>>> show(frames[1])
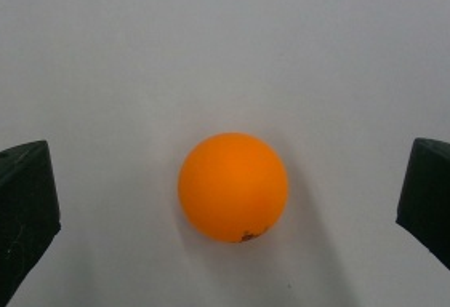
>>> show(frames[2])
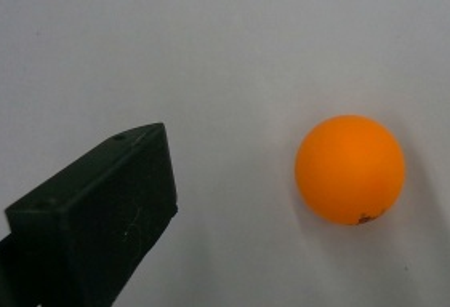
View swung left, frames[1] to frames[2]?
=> Yes.
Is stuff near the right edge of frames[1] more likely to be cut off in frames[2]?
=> Yes.
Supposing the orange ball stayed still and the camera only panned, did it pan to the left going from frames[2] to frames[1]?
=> No.
